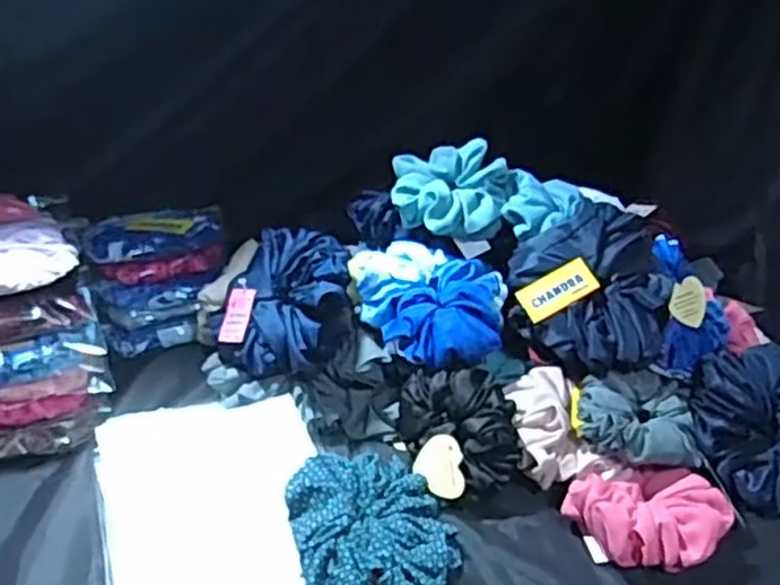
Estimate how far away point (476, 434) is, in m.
0.578
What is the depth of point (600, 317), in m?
0.610
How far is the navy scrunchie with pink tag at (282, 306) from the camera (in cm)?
64.6
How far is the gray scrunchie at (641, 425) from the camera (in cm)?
61.1
